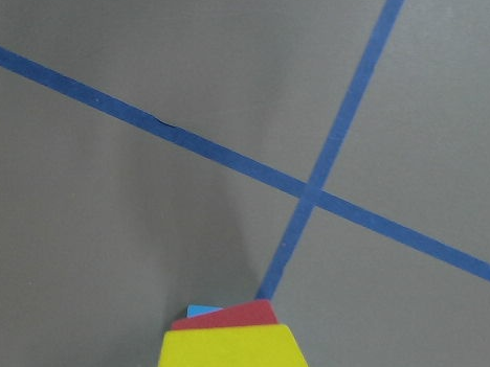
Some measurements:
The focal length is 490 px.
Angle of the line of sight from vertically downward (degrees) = 7
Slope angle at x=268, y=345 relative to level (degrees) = 89
